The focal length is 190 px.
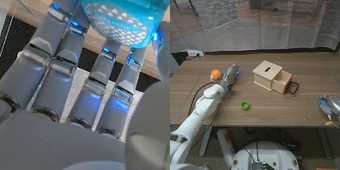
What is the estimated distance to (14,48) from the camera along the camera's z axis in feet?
2.451

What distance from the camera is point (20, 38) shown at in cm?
74.5

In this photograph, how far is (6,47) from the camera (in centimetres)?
75.0

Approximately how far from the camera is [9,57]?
0.749 metres
